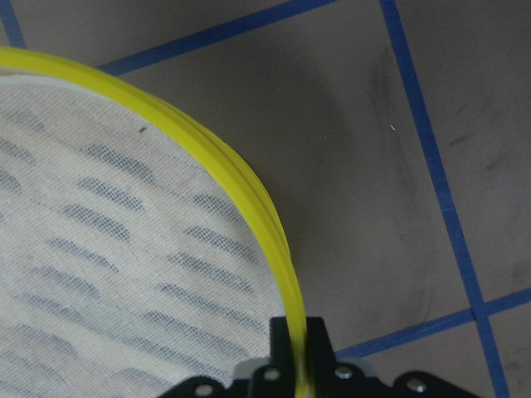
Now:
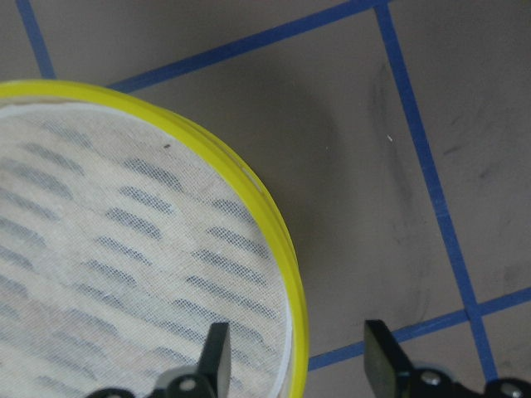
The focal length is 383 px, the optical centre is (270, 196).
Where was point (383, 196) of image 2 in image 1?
[384, 191]
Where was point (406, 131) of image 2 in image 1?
[410, 119]
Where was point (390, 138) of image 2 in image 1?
[393, 128]
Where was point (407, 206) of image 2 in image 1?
[409, 202]
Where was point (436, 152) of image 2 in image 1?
[442, 143]
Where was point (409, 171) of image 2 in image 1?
[412, 163]
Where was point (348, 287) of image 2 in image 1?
[344, 290]
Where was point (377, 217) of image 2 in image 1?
[376, 213]
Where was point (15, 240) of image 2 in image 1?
out of view
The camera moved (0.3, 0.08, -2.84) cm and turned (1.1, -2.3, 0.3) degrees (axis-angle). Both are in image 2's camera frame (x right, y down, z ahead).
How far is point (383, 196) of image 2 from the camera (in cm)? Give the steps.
In image 1: (384, 191)
Lens distortion: small
Corrected for the turn = (384, 191) rotated by (-1.1, 2.3, -0.3) degrees = (401, 198)
Parallax in x = 401 - 383 = 18 px
Pixels from centre = 401 - 270 = 131 px
Depth = (focal length * move right - pixels from centre * move ahead) / parallax = (383 * 0.3 - 131 * (-2.84)) / 18 = (114.9 - (-372.04)) / 18 = 486.94 / 18 = 27.1 cm
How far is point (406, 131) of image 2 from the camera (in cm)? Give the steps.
In image 1: (410, 119)
Lens distortion: small
Corrected for the turn = (410, 119) rotated by (-1.1, 2.3, -0.3) degrees = (427, 125)
Parallax in x = 427 - 406 = 21 px
Pixels from centre = 427 - 270 = 157 px
Depth = (focal length * move right - pixels from centre * move ahead) / parallax = (383 * 0.3 - 157 * (-2.84)) / 21 = (114.9 - (-445.88)) / 21 = 560.78 / 21 = 26.7 cm
